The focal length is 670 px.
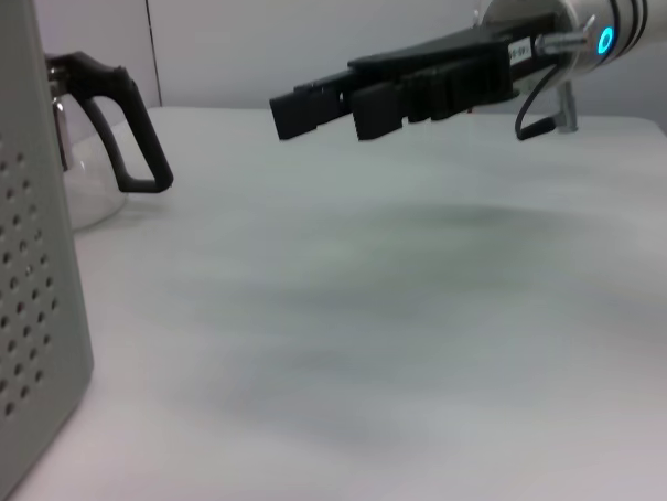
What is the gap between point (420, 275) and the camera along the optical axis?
0.41 meters

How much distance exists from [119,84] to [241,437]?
281 millimetres

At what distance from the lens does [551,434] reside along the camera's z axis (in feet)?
0.93

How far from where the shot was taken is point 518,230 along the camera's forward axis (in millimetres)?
471

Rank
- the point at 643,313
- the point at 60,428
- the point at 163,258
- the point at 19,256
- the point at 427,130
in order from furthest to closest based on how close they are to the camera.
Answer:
the point at 427,130 > the point at 163,258 > the point at 643,313 > the point at 60,428 > the point at 19,256

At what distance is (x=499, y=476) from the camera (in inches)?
10.27

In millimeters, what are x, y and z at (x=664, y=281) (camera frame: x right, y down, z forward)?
(194, 19, 399)

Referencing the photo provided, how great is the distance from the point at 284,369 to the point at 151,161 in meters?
0.23

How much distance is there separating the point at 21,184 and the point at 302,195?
0.31 m

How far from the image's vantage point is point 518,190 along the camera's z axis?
54.0 cm

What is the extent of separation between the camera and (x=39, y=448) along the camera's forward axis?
0.867 feet

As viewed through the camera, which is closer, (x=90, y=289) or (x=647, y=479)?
(x=647, y=479)

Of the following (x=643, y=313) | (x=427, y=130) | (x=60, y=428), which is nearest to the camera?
(x=60, y=428)

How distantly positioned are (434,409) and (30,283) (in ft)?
0.57

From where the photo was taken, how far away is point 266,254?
445 millimetres

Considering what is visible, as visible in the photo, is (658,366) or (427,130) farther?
(427,130)

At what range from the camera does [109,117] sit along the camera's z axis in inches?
29.80

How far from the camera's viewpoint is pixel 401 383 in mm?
315

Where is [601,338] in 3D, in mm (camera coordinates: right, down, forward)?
(137, 45, 346)

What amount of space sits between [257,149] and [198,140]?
7.5 cm

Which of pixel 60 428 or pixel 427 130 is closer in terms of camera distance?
pixel 60 428

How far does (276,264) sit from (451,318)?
12.4cm

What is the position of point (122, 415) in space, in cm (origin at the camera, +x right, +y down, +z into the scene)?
(-9.3, 7.3, 29.9)
